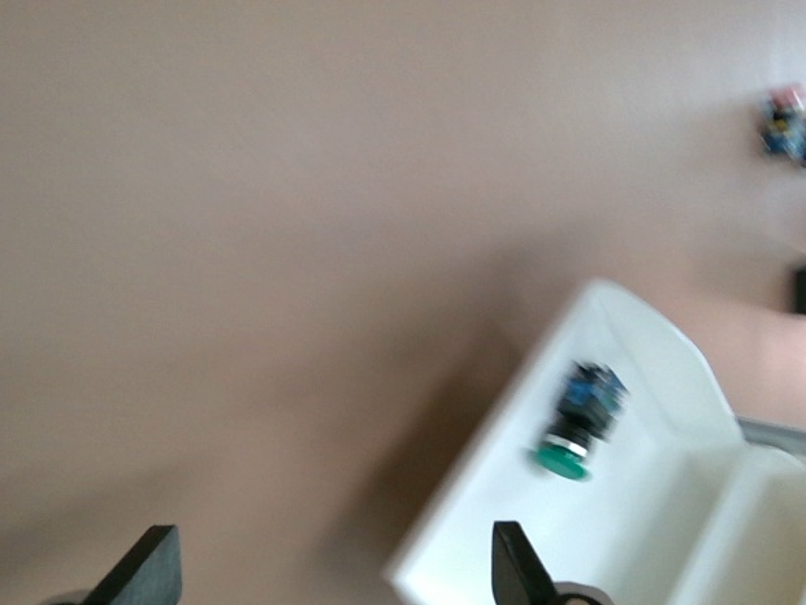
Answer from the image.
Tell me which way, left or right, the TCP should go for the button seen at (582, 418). right
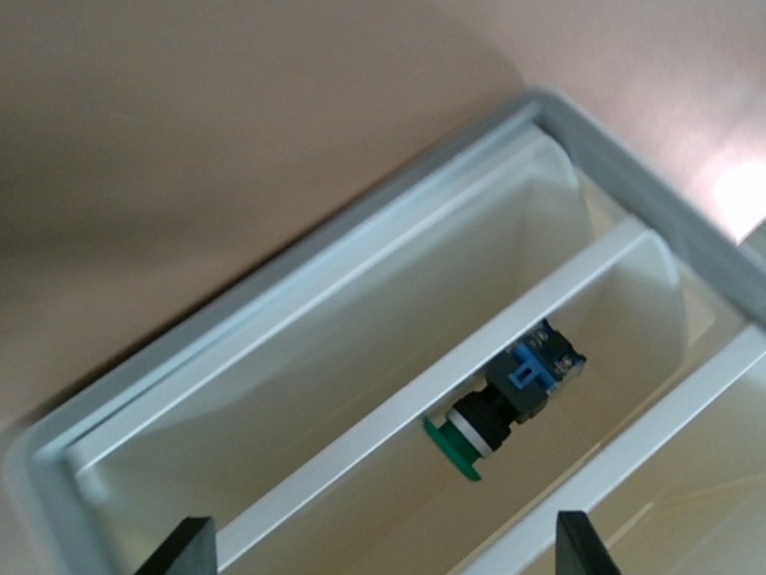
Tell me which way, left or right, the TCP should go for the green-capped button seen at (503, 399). right
